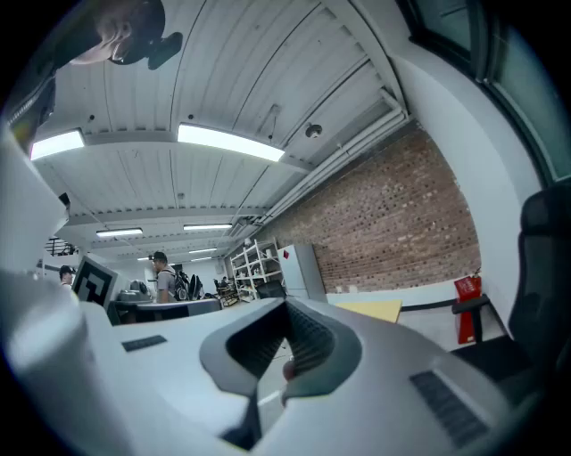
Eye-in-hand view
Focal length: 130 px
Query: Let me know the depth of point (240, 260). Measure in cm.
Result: It's 465.2 cm away.
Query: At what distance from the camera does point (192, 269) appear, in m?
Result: 4.069 m or so.
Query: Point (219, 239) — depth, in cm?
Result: Roughly 424.1 cm.
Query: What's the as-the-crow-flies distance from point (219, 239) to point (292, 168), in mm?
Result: 3478 mm
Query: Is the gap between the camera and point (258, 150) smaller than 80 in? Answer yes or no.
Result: yes
